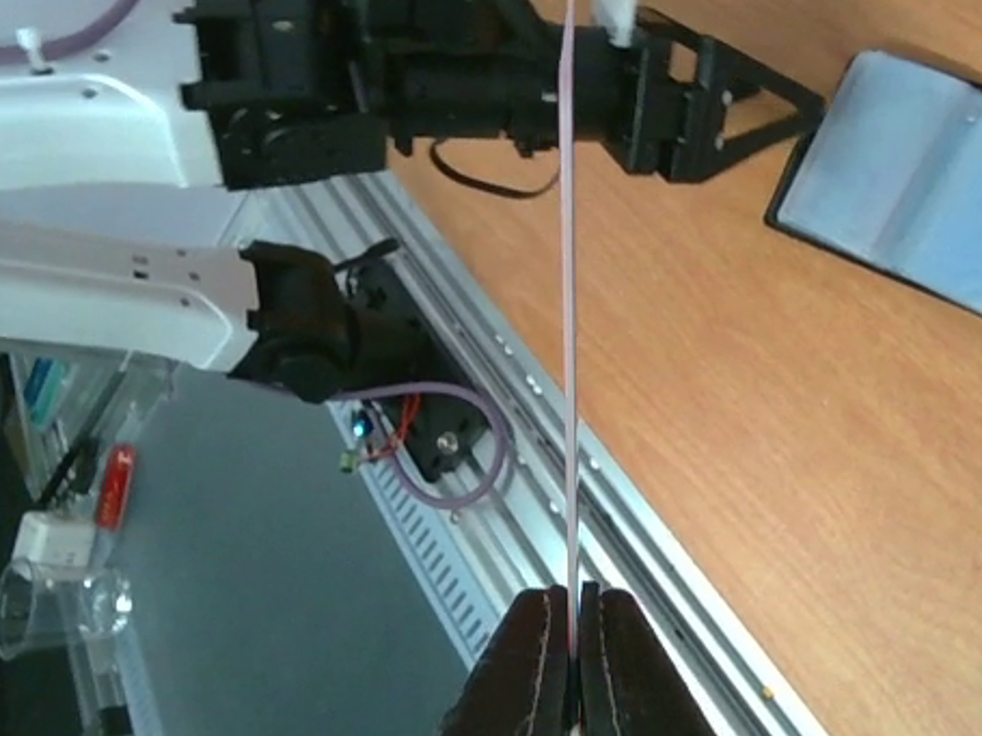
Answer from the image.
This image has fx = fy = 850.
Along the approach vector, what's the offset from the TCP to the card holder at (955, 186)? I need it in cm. 32.4 centimetres
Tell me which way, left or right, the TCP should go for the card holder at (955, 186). Right
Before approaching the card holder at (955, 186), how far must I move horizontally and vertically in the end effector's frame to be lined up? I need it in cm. Right by 18.0 centimetres, down by 4.2 centimetres
